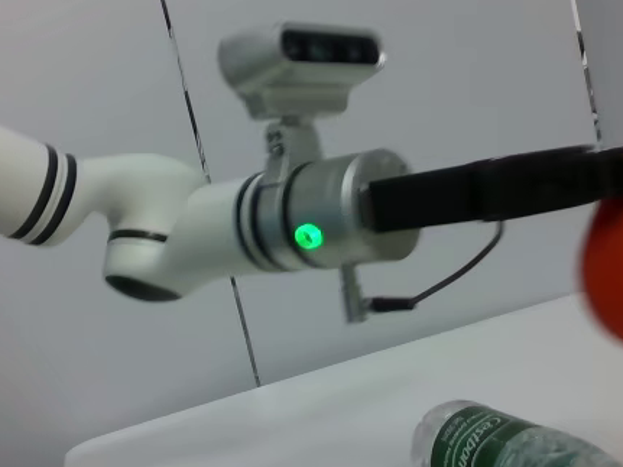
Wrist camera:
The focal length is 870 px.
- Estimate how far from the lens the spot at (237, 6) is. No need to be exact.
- 85 centimetres
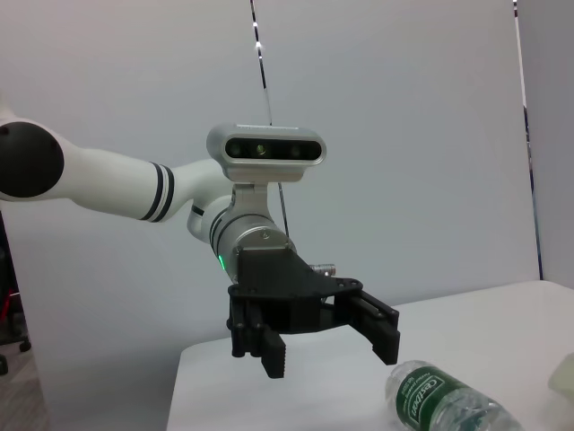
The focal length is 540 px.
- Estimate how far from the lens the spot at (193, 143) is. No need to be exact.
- 84 centimetres
